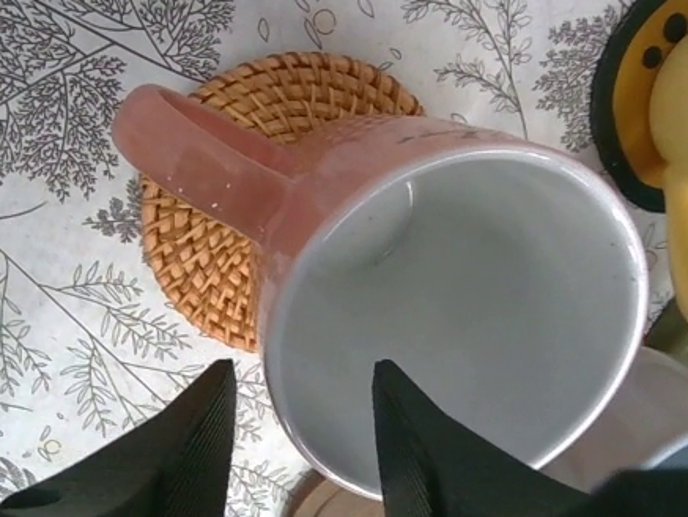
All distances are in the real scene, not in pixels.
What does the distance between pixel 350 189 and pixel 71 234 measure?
0.136 m

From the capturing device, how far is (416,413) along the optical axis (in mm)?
107

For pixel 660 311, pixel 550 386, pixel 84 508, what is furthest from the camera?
pixel 660 311

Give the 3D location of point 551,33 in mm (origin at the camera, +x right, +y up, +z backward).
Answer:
(71, 76, -235)

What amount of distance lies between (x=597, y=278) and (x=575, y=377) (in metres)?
0.023

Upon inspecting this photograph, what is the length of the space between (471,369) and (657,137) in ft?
0.444

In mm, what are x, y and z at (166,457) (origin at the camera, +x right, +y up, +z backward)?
(-23, -26, -87)

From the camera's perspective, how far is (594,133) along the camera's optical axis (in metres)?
0.253

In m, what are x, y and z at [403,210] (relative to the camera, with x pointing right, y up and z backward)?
(0.019, 0.015, -0.219)

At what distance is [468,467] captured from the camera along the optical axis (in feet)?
0.280

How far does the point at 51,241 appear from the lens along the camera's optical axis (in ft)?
0.714

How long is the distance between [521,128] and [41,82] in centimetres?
16.0

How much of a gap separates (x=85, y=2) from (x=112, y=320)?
0.339 ft

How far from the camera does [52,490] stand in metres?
0.074

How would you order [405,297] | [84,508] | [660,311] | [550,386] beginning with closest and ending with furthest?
1. [84,508]
2. [550,386]
3. [405,297]
4. [660,311]

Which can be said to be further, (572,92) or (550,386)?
(572,92)

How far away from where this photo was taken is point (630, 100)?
250 millimetres

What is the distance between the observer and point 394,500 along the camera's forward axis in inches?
4.06

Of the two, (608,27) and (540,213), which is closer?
(540,213)

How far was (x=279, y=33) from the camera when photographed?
0.699 ft

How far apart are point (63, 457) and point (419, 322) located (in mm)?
149

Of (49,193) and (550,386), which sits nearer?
(550,386)

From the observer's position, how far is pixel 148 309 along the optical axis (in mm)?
234
